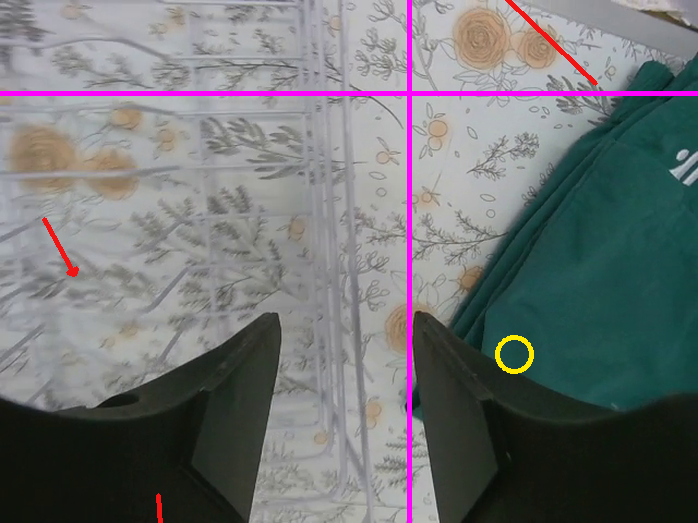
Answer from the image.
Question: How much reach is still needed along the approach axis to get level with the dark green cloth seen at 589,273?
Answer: about 95 millimetres

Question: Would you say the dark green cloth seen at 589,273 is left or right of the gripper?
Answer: right

